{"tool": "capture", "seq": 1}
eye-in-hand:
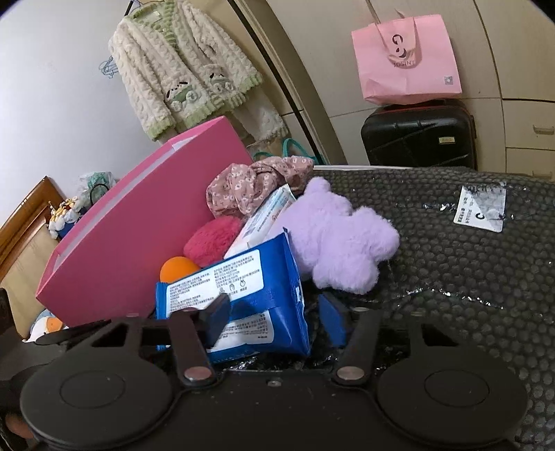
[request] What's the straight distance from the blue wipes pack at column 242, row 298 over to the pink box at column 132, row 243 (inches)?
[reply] 5.4 inches
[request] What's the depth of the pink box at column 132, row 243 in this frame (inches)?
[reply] 8.8 inches
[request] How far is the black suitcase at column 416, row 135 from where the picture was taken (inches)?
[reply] 23.5 inches
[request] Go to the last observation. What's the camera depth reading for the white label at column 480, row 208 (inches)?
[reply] 5.6 inches
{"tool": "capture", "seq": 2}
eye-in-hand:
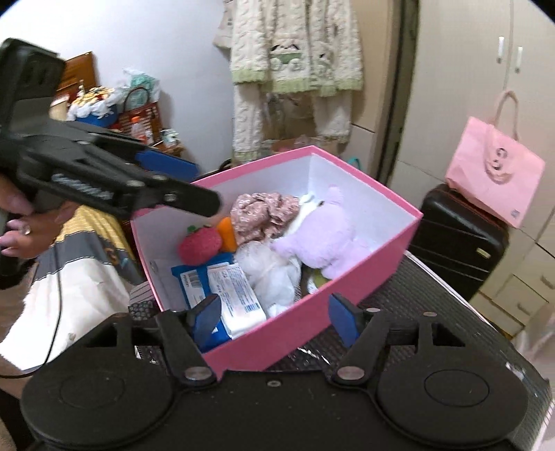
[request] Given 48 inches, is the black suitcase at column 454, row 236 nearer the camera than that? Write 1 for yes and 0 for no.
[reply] 1
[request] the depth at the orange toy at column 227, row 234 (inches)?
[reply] 13.3 inches
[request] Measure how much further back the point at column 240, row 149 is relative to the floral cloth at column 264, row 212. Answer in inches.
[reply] 26.5 inches
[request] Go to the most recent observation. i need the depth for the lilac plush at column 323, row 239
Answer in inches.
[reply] 10.7 inches
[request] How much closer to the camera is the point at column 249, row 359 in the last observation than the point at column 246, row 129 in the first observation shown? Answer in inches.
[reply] 39.1 inches
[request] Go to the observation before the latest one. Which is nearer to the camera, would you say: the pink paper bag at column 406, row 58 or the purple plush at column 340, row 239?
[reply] The purple plush
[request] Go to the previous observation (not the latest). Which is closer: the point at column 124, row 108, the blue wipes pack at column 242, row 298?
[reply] The blue wipes pack at column 242, row 298
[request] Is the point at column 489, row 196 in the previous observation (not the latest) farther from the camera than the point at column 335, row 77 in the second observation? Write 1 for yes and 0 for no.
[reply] 0
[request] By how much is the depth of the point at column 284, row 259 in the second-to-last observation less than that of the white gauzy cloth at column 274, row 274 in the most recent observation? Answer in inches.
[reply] 5.2 inches
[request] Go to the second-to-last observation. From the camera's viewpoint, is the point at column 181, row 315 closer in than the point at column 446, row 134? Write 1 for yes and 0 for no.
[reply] 1
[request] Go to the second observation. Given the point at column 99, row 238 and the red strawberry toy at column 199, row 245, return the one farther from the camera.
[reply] The point at column 99, row 238
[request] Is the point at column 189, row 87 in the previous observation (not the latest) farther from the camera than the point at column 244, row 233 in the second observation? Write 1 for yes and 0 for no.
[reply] 1
